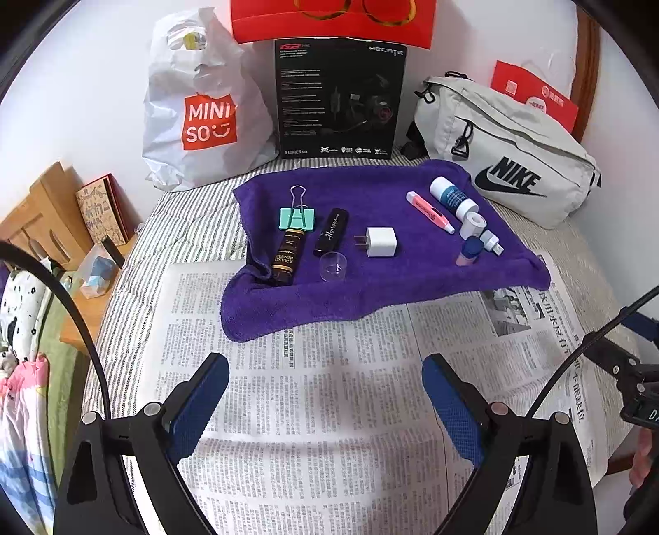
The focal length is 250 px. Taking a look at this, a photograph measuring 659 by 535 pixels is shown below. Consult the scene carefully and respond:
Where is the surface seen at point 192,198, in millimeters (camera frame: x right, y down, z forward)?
(-222, -145, 363)

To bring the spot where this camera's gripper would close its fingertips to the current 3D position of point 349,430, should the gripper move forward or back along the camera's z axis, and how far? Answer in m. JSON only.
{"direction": "forward", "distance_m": 0.043}

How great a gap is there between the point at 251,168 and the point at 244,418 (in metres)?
0.389

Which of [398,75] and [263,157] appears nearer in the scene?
[398,75]

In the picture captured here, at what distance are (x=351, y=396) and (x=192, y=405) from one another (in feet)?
0.478

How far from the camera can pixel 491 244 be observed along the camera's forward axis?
0.273 metres

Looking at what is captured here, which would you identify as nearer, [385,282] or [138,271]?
[385,282]

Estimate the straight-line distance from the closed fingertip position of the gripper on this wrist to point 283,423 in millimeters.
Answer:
94

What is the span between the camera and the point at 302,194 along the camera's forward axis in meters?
0.335

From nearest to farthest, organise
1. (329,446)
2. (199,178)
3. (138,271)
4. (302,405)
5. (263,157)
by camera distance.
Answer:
(329,446) < (302,405) < (138,271) < (199,178) < (263,157)

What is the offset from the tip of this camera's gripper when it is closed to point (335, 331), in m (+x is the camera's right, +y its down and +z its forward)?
(0.009, 0.007, 0.100)

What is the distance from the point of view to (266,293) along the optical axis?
0.209 metres

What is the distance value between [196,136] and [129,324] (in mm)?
274

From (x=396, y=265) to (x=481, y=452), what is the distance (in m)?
0.231

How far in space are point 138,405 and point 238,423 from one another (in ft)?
0.360

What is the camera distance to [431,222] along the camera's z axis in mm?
317

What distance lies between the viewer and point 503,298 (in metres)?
0.251

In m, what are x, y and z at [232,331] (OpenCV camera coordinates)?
(-0.084, 0.042, 0.216)

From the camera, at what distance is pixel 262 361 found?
21.2 centimetres

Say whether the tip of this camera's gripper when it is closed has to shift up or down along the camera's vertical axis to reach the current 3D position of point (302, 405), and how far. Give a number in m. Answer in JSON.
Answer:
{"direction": "down", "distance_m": 0.061}

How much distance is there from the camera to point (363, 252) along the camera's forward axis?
28.1 cm

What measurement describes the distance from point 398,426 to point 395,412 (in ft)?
0.041

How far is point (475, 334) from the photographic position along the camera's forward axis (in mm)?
225

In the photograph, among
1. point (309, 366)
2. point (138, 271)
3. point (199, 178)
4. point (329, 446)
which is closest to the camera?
point (329, 446)

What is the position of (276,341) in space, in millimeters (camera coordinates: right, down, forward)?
(-45, 51, 224)

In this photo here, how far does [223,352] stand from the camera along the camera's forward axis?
8.44 inches

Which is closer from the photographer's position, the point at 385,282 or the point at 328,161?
the point at 385,282
